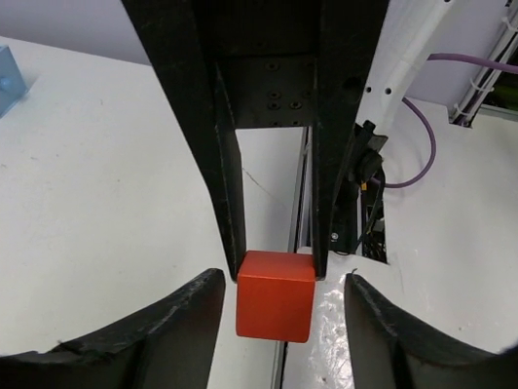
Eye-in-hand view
Q: Can the hand, opened 0.045 meters, get around the red-orange block at pixel 276,280? Yes or no?
A: yes
Q: If I'm looking through this camera, how far away is the red-orange block at pixel 276,280, in meters?
A: roughly 0.149 meters
